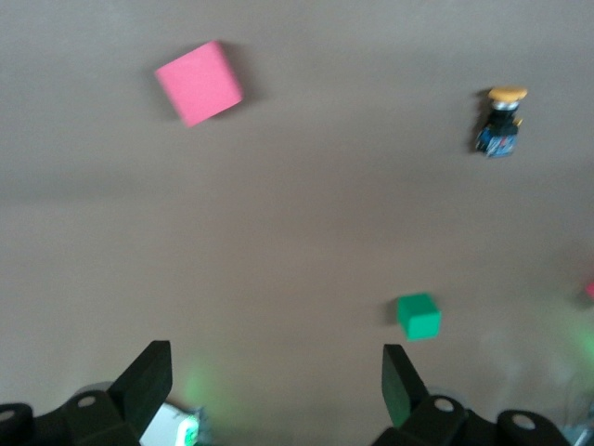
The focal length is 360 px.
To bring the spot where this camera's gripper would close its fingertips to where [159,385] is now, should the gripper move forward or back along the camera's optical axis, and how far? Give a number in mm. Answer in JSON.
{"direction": "back", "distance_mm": 25}

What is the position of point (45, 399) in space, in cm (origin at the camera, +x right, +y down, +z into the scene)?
(-43.1, 29.1, 60.3)

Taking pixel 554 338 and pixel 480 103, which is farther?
pixel 554 338

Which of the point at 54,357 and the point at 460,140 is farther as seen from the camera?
the point at 54,357

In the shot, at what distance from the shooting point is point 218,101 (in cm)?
35.4

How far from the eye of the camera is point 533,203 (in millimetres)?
528

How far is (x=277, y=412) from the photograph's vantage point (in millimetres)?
691

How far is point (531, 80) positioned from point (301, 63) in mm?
287

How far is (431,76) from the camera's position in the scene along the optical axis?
423 millimetres

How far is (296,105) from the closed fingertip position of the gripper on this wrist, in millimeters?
329

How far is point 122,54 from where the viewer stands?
0.376m

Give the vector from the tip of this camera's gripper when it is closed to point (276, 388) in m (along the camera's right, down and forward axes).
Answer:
(-0.033, 0.235, 0.494)

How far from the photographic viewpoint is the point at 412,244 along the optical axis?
1.765 ft

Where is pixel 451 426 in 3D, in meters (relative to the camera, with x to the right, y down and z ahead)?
(0.040, 0.053, 0.095)

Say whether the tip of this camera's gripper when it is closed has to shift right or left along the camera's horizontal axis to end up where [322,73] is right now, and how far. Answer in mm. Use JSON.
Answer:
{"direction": "right", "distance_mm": 36}

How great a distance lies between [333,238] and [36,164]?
15.02 inches

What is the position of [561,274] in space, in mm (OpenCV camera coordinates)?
(444, 81, 604)

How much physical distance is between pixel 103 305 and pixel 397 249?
0.443 meters

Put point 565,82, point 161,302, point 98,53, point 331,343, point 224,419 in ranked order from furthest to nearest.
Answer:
point 224,419 → point 331,343 → point 161,302 → point 565,82 → point 98,53

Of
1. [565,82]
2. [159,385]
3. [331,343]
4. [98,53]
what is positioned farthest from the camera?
[331,343]

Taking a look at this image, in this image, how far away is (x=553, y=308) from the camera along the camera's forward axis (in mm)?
643

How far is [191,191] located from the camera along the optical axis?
45.8 centimetres

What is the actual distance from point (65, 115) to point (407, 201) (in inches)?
17.08

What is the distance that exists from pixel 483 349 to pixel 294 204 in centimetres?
47.9

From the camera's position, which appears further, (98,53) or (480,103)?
(480,103)

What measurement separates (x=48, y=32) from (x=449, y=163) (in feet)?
1.584

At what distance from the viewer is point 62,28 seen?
35.9 cm
